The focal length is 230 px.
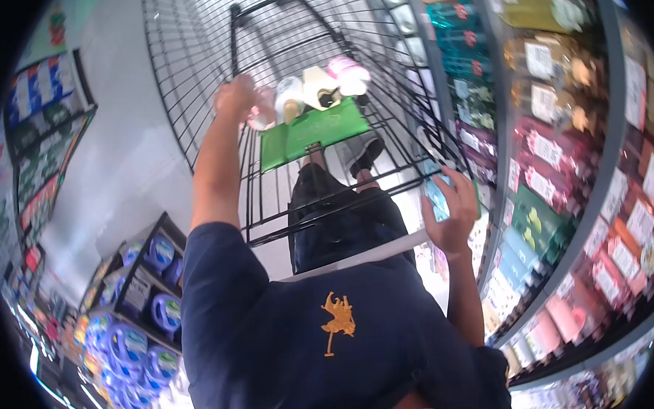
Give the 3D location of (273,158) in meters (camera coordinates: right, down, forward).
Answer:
(-0.126, -0.107, 0.512)

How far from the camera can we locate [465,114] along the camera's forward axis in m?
0.63

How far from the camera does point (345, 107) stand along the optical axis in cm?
52.9

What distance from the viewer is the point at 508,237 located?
61.5 centimetres

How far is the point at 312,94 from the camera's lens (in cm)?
51.3

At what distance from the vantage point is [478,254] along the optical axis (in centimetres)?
97.4

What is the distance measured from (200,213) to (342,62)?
1.809 ft

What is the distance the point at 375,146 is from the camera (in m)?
1.25

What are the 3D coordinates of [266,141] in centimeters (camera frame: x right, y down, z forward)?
(-15.8, -16.3, 55.8)

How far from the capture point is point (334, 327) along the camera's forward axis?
0.20 m

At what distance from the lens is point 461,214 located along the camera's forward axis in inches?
12.17

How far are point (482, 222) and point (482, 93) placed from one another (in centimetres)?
58.5

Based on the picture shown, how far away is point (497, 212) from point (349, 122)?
58.3cm

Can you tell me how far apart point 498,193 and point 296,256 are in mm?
640

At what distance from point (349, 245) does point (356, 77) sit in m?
0.41

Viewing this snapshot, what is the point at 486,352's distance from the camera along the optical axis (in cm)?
24.3

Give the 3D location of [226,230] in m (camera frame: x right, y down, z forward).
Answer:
(-0.112, 0.028, 0.234)
